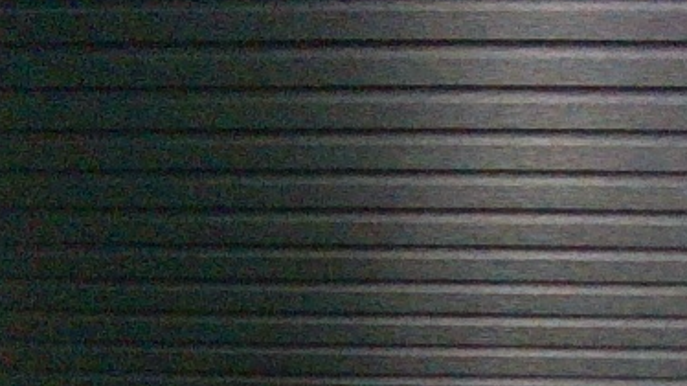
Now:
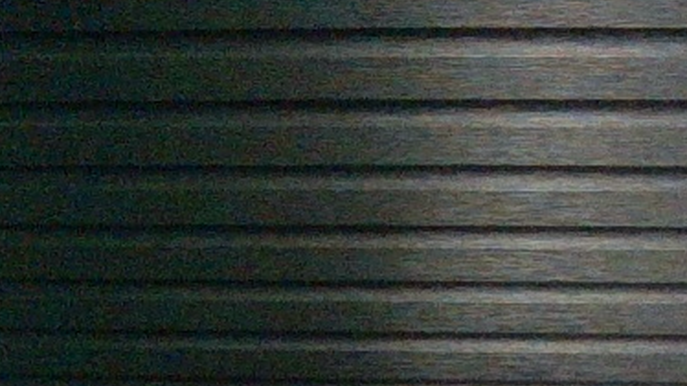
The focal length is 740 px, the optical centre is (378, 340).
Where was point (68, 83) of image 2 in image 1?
[189, 37]
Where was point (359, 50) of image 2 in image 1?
[391, 13]
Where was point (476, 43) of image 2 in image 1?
[472, 8]
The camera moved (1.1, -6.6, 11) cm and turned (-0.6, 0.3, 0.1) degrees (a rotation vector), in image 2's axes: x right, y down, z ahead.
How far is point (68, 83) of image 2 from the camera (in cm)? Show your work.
In image 1: (189, 37)
Lens distortion: small
With the camera's turn undone = (189, 37) rotated by (0.6, -0.3, -0.1) degrees = (183, 28)
Parallax in x = 183 - 68 = 115 px
Pixels from centre = 183 - 378 = -195 px
Depth = (focal length · move right - pixels from centre · move ahead) / parallax = (740 · 1.1 - (-195) · 11) / 115 = (814 - (-2145)) / 115 = 2959 / 115 = 25.7 cm
